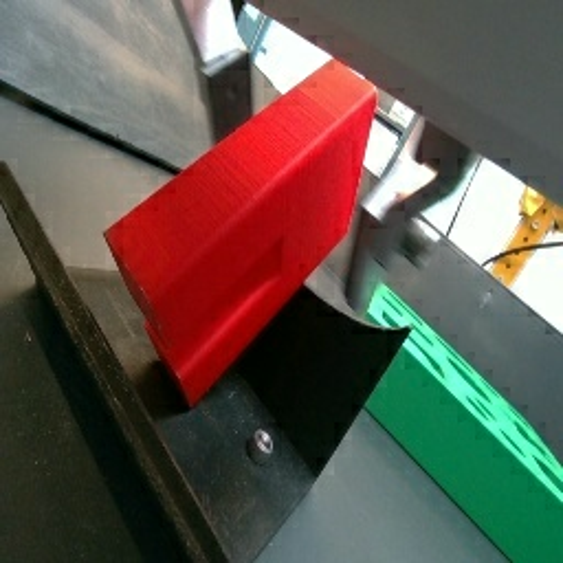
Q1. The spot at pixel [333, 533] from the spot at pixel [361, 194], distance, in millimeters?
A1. That's roughly 508 millimeters.

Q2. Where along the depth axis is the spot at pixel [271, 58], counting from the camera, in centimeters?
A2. 396.4 centimeters or so.

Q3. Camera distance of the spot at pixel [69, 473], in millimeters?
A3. Roughly 99 millimeters.

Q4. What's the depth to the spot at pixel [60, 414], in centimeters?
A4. I'd say 10.9 centimeters.

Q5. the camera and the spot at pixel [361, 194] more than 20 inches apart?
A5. Yes.

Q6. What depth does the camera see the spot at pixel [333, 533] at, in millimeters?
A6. 153 millimeters or so.

